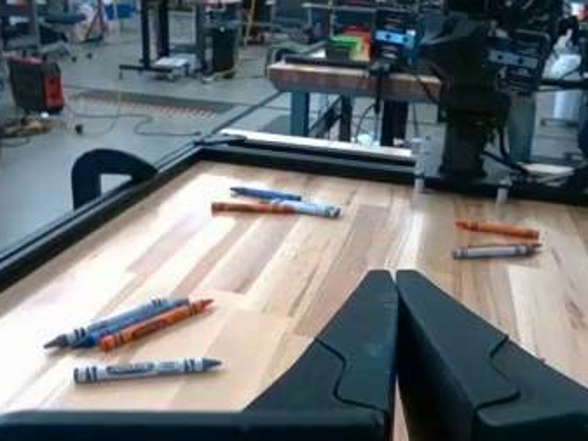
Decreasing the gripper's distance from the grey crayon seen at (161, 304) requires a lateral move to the left.
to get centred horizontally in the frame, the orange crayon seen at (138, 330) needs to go right.
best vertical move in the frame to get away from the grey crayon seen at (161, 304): up
